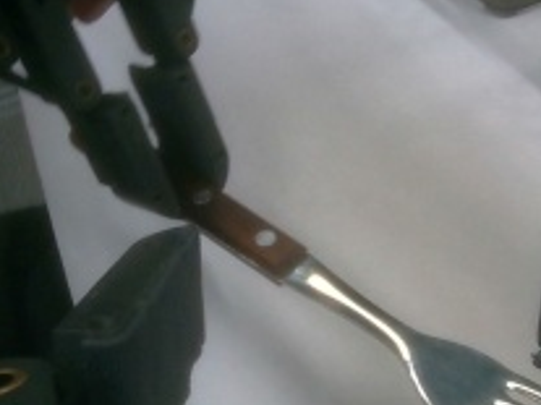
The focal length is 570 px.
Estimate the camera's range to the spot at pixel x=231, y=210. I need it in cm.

17.4 centimetres

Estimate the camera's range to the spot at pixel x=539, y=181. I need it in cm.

22.5 centimetres

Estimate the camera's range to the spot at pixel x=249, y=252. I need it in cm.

16.5 centimetres

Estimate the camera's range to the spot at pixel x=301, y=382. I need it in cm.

18.1 centimetres

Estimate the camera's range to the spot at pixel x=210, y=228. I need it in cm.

17.4 centimetres

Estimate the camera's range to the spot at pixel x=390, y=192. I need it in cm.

22.8 centimetres

